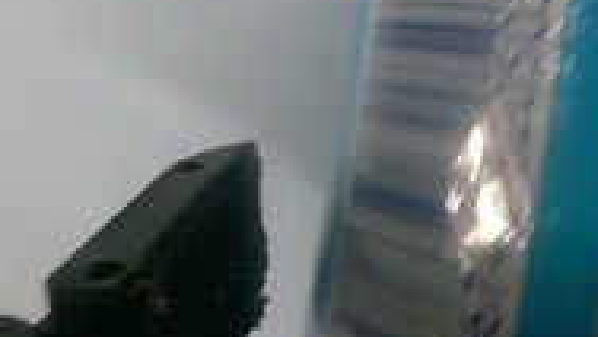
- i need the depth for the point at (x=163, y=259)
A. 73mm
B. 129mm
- A. 73mm
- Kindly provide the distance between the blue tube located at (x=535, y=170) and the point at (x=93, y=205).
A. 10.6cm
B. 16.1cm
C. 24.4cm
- A. 10.6cm
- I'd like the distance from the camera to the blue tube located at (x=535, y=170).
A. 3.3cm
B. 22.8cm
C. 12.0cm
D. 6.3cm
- D. 6.3cm
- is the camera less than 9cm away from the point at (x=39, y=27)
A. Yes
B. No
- B. No
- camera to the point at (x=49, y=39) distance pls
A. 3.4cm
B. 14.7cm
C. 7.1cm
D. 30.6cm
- B. 14.7cm
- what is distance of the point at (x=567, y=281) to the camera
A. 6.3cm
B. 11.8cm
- A. 6.3cm
